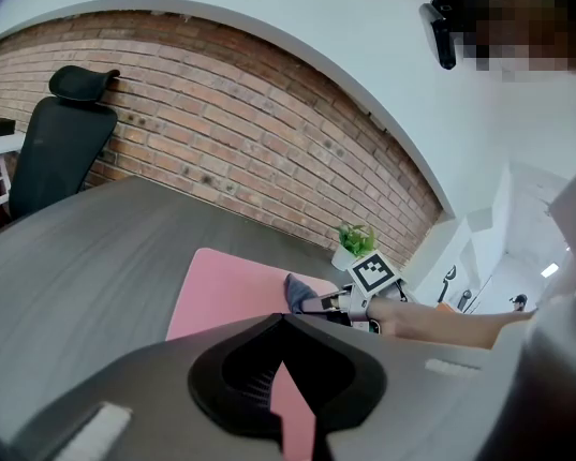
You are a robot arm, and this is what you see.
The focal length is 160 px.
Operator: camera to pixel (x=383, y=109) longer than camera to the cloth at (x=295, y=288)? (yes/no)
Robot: Yes.
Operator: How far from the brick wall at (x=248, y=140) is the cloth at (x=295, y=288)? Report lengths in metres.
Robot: ~0.559 metres.
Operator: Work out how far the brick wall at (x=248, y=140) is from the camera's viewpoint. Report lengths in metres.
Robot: ~0.577 metres.
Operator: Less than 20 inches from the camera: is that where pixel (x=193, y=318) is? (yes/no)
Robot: Yes.
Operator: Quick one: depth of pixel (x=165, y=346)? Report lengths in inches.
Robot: ~2.1 inches.
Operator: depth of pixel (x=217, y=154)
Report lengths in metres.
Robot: ~0.567 metres.
